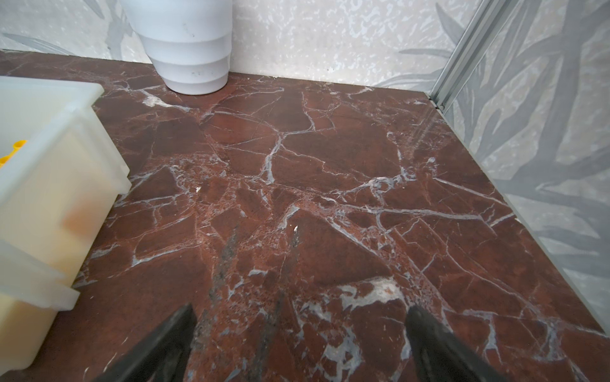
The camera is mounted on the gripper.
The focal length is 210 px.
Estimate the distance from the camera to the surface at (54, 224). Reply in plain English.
The surface at (54, 224) sits 13 cm from the camera.
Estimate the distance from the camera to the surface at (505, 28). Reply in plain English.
The surface at (505, 28) sits 33 cm from the camera.
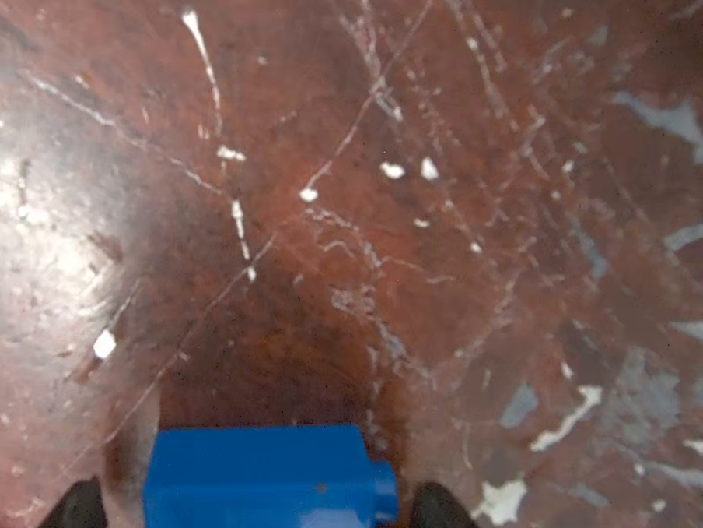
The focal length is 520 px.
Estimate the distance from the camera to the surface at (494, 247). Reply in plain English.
The surface at (494, 247) sits 10 cm from the camera.
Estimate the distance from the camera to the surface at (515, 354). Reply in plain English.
The surface at (515, 354) sits 11 cm from the camera.
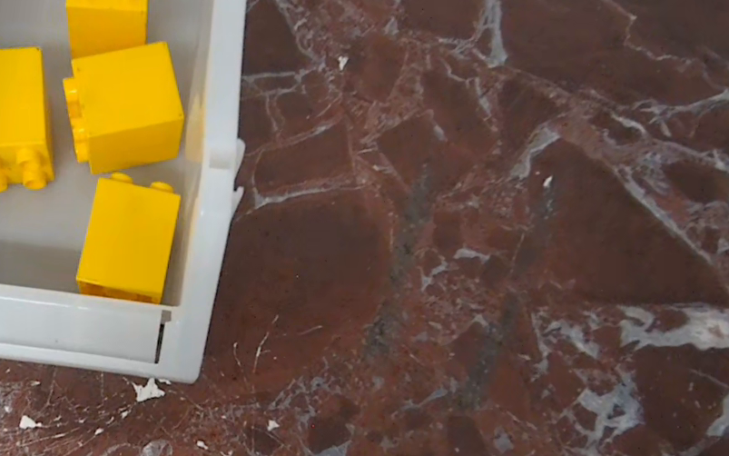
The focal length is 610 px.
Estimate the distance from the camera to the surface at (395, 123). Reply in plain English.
The surface at (395, 123) sits 31 cm from the camera.
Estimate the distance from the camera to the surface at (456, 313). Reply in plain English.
The surface at (456, 313) sits 29 cm from the camera.
